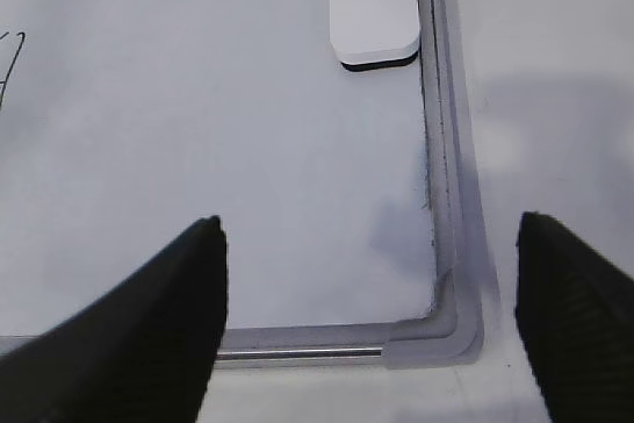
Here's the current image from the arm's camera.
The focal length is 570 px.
Prompt: fingers to the white eraser how far
(in cm) A rough figure will do.
Response: 28

